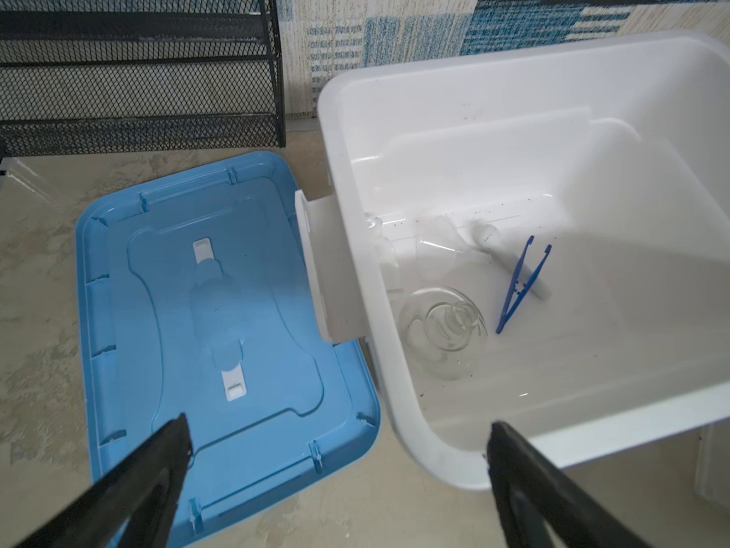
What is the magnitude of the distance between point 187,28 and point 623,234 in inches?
20.05

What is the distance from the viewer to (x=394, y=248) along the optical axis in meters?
0.357

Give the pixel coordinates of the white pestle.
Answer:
(488,237)

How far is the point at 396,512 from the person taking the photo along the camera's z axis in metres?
0.274

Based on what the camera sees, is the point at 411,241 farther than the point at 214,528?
Yes

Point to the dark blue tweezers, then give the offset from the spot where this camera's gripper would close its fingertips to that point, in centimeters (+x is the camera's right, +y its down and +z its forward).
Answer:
(524, 284), offset (18.3, -3.8, 26.1)

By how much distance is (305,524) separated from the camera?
26.1cm

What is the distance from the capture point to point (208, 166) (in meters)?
0.350

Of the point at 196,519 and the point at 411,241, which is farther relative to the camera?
the point at 411,241

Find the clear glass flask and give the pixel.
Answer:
(442,327)

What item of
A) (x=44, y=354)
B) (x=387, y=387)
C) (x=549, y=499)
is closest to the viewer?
(x=549, y=499)

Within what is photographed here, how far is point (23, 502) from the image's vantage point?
23.7 centimetres

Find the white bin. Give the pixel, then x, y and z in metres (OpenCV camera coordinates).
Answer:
[390,76], at (0.017, -0.128, 0.211)

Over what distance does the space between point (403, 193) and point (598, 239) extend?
239mm

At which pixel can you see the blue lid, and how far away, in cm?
(225, 308), 30.6 cm

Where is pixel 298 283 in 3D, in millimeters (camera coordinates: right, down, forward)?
(-74, 9, 325)

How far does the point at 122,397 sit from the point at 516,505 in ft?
1.066

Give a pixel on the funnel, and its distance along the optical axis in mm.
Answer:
(438, 247), 366 mm

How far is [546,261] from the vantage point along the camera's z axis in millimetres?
375

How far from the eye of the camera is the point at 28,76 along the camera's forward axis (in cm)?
29.4

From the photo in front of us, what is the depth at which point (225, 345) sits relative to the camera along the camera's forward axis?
11.57 inches

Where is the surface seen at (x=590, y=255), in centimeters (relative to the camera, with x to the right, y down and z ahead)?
(26.0, -2.1, 38.3)

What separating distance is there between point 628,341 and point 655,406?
0.246 m
